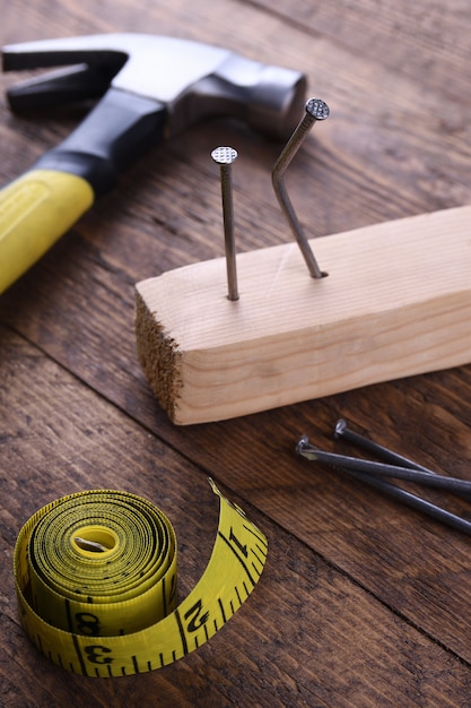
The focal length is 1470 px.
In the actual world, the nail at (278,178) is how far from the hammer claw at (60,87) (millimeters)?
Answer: 139 millimetres
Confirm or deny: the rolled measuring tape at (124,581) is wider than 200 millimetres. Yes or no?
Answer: No
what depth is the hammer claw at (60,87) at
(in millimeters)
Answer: 548 millimetres
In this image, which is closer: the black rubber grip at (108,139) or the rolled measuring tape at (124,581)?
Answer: The rolled measuring tape
